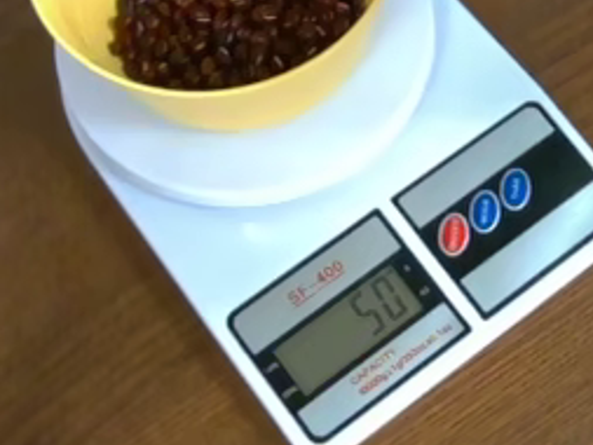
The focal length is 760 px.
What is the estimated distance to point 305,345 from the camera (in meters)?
0.266

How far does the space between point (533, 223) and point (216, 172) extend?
0.115 metres

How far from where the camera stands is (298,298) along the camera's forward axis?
0.271m

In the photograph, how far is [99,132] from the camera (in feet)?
0.953

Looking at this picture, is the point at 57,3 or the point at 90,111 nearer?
the point at 57,3

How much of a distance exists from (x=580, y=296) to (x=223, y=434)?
143 millimetres

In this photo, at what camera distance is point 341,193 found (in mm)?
281

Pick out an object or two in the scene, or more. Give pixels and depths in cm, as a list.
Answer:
- scale [559,244]: 26.9 cm
- grey display [371,319]: 26.7 cm

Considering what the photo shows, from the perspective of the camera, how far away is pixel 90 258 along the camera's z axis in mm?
312

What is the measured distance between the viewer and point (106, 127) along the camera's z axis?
0.950ft

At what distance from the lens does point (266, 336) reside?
0.268 meters

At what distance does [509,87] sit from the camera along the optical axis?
28.8 centimetres

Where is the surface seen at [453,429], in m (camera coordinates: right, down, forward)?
(0.057, 0.075, 0.266)

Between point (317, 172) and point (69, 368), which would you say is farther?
point (69, 368)

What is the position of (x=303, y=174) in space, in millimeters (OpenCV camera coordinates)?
(3, -17, 274)

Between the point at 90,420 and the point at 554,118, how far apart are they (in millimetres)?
207

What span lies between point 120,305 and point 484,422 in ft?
0.477
